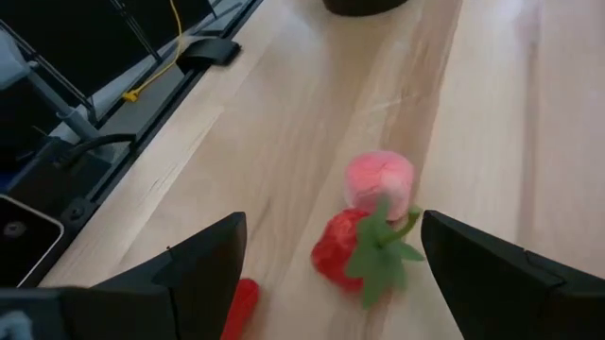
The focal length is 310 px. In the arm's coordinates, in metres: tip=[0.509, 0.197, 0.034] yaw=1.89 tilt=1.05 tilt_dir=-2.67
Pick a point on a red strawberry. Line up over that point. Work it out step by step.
Red strawberry: at (354, 249)
Spot straight below the gripper: (337, 234)
Error right in the image ≈ 0.006 m
Error up in the image ≈ -0.007 m
Image right, in the arm's axes = (cos(yaw), sin(yaw)) = (cos(1.89), sin(1.89)) = (-0.314, 0.949)
Image up, in the arm's axes = (-sin(yaw), cos(yaw)) = (-0.949, -0.314)
Move = error right × image right + error up × image up = 0.006 × (-0.314, 0.949) + (-0.007) × (-0.949, -0.314) = (0.005, 0.008) m
New position = tip + move = (0.509, 0.197) + (0.005, 0.008) = (0.514, 0.205) m
Distance to move = √(0.005² + 0.008²) = 0.009 m
Lined up before moving (within 0.02 m)? 0.009 < 0.02, so yes
